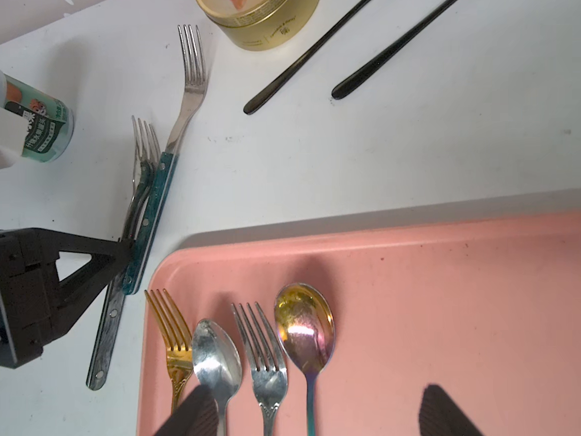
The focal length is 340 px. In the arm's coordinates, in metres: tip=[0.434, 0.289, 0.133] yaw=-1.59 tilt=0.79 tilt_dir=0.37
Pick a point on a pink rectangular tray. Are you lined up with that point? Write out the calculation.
Pink rectangular tray: pixel (563, 330)
Where the gripper would land, going straight down: (388, 350)
Offset right in the image ≈ 0.091 m
Offset up in the image ≈ 0.013 m
Image right, in the arm's axes = (cos(yaw), sin(yaw)) = (cos(-1.59), sin(-1.59)) = (-0.019, -1.000)
Image up, in the arm's axes = (-sin(yaw), cos(yaw)) = (1.000, -0.019)
Move = offset right × image right + offset up × image up = 0.091 × (-0.019, -1.000) + 0.013 × (1.000, -0.019) = (0.011, -0.091) m
New position = tip + move = (0.434, 0.289) + (0.011, -0.091) = (0.445, 0.198) m
Length of the move = √(0.011² + (-0.091)²) = 0.092 m
Lined up (within 0.02 m)? 0.092 ≥ 0.02, so no
